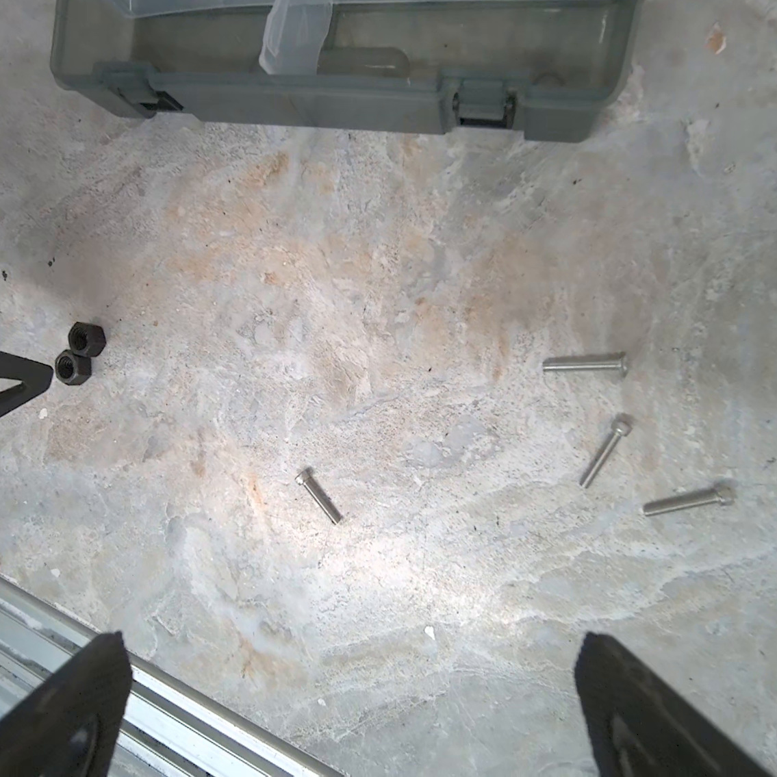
<question>Question for the scene: gripper goes 21 centimeters ahead in its facing direction — is the lone screw near (320,497) still beyond it? Answer in JSON.</question>
<answer>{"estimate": false}</answer>
<question>Would you say the lone screw near (320,497) is left or right of the gripper? Answer in JSON.</question>
<answer>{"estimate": "left"}</answer>
